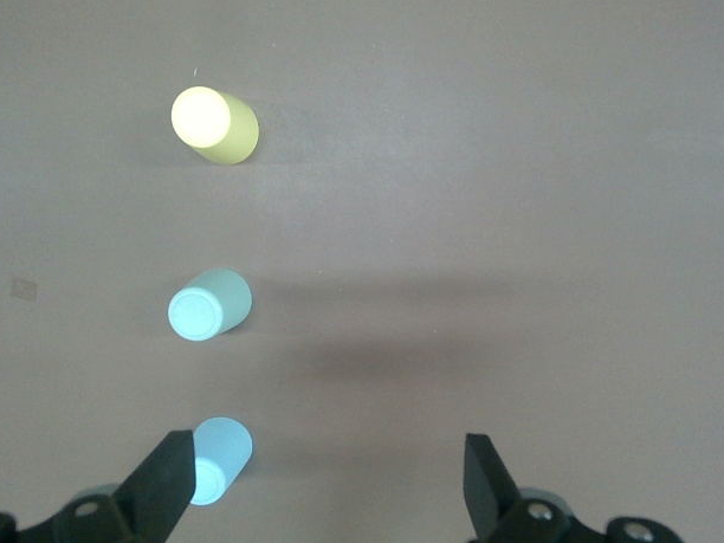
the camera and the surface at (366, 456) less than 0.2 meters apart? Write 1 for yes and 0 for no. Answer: 0
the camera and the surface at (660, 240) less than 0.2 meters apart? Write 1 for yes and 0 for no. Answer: 0
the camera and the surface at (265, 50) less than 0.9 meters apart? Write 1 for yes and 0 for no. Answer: 1
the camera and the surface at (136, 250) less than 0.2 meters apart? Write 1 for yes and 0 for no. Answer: 0
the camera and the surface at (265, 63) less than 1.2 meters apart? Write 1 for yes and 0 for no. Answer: 1
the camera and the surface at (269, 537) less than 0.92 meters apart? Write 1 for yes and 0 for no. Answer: 1
